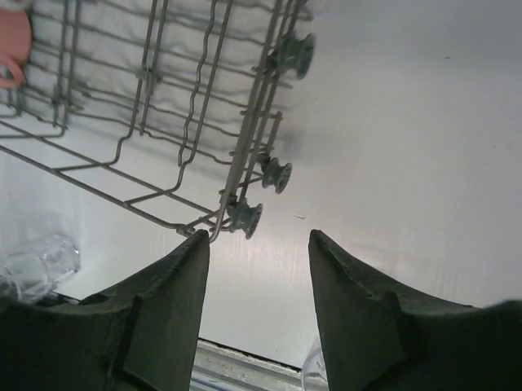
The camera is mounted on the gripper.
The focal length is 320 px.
### If the tan mug at <15, 26> were knocked straight sideways toward the farther of the photo's left and right edges, which edge would it head for, right or left?
right

### Mirror this picture across its vertical midline: is the dish rack at <73, 101> now left or right of centre?
right

